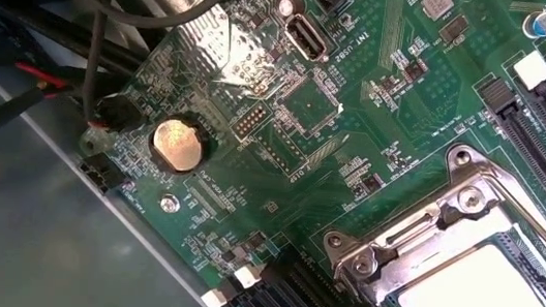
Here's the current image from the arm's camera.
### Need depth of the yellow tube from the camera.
There isn't a yellow tube in this view.

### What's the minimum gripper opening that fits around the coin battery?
~2.1 cm

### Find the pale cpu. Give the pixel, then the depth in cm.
[475, 302], 14.6 cm

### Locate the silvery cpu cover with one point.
[402, 250]

